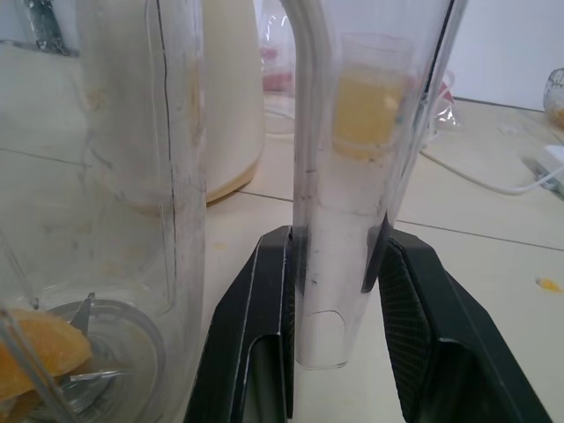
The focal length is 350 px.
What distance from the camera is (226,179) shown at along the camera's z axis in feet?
0.868

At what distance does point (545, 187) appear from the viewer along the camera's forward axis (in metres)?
0.338

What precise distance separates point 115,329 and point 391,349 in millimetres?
116

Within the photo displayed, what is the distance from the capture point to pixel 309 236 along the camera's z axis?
0.075 metres

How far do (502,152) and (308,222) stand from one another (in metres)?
0.423

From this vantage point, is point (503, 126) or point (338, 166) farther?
point (503, 126)

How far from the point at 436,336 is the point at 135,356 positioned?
0.125 m

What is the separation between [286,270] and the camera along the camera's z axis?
7.2cm

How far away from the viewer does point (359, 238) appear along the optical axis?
0.245 feet

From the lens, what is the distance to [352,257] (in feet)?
0.255

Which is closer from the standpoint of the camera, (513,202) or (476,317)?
(476,317)

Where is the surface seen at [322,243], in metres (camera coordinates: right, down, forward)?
(0.010, 0.007, 0.075)

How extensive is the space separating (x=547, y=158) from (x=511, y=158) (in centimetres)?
3.7

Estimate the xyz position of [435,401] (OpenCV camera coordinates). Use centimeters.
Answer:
(2.8, 3.4, 6.2)

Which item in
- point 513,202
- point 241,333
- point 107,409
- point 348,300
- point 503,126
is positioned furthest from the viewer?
point 503,126

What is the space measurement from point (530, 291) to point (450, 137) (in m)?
0.251

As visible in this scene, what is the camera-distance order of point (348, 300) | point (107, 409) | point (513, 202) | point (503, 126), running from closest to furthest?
point (348, 300) < point (107, 409) < point (513, 202) < point (503, 126)

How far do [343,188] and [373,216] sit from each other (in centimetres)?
1.0

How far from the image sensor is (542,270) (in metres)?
0.241

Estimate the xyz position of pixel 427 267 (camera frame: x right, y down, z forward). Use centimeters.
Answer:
(3.0, 1.1, 6.9)

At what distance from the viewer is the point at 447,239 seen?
257mm

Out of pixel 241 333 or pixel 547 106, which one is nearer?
pixel 241 333

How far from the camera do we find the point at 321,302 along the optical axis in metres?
0.087
